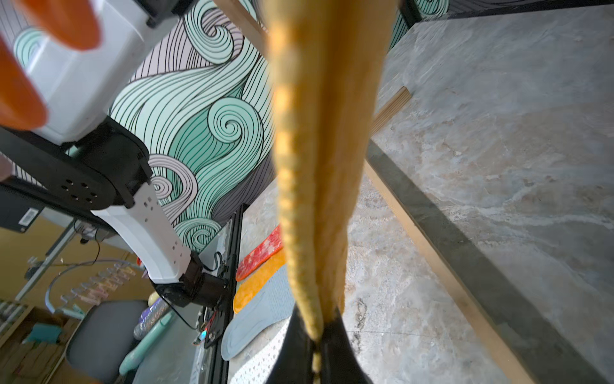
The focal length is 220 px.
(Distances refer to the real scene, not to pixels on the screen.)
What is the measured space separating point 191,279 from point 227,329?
0.124m

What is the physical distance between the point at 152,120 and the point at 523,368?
791mm

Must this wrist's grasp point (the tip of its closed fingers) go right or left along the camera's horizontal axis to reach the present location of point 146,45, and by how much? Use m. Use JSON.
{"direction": "left", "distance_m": 0.152}

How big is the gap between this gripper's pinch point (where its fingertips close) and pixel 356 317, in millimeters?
201

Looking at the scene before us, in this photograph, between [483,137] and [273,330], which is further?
[273,330]

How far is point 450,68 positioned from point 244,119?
1.669 feet

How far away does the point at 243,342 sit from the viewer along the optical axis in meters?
0.390

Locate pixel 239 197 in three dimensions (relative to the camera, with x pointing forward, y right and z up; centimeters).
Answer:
(77.6, -26.4, -2.7)

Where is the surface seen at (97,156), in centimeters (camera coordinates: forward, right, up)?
(28.0, -28.0, 4.1)

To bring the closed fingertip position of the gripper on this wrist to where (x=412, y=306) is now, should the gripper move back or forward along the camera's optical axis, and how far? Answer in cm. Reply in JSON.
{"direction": "forward", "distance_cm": 13.1}

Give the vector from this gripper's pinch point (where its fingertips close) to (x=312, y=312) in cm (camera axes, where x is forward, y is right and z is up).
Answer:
(-2.5, -0.1, 1.3)

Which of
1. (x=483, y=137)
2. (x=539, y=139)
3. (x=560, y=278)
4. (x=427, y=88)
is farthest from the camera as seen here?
(x=427, y=88)

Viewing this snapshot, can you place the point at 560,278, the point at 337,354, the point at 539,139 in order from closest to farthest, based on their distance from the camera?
the point at 337,354
the point at 560,278
the point at 539,139

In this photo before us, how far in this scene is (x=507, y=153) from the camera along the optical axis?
0.772 feet

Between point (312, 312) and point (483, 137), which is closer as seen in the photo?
point (312, 312)

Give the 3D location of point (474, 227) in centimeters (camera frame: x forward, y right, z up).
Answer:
(22.3, 16.7, -3.6)

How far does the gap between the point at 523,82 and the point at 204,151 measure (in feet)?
2.345

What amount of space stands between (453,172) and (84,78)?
0.405 metres

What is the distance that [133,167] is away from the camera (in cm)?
32.0

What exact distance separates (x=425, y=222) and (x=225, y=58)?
57.7 centimetres

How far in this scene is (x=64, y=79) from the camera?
0.204m

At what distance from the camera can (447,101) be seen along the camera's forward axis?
33.8cm

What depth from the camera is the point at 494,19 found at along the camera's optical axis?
1.172 ft

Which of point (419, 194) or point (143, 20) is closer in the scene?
point (143, 20)

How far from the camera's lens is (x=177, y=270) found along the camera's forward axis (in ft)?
1.390

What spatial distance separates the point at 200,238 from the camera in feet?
2.797

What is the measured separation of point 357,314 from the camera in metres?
0.264
